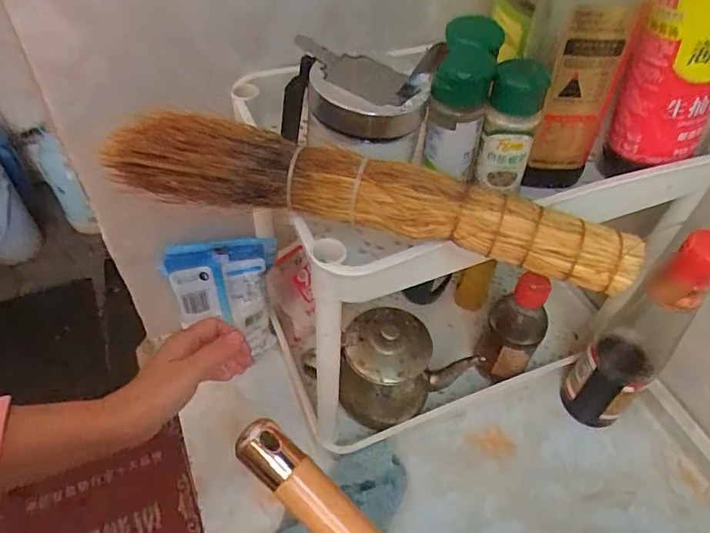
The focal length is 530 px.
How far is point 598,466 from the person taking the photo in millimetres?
539

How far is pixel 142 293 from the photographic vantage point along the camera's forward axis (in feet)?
1.794

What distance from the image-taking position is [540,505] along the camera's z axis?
20.25 inches

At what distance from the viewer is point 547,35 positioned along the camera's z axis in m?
0.364

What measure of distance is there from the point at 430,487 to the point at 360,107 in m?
0.377

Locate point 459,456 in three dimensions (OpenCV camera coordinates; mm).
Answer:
(107, 194, 539)

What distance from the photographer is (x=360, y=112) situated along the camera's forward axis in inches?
12.51

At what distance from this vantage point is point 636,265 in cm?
27.6

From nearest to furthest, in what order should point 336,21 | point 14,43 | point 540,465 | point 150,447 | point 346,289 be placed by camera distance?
1. point 346,289
2. point 336,21
3. point 540,465
4. point 150,447
5. point 14,43

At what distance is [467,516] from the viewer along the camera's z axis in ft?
1.658

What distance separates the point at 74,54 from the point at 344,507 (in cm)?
36.2

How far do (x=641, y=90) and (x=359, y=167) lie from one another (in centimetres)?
21.8

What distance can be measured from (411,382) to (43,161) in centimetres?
163.0

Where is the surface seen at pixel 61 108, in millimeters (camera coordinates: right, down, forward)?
(-217, -117, 389)

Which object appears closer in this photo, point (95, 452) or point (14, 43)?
point (95, 452)

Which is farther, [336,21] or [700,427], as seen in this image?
[700,427]

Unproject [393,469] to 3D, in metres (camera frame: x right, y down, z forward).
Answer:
(0.037, 0.196, 0.507)

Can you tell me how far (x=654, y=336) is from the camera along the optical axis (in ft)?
1.540

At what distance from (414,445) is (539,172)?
0.301 meters

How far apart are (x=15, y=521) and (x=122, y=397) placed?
0.984 meters

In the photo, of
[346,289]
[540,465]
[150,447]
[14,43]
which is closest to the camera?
[346,289]

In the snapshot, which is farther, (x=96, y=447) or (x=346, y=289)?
(x=96, y=447)

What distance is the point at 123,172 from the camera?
324mm
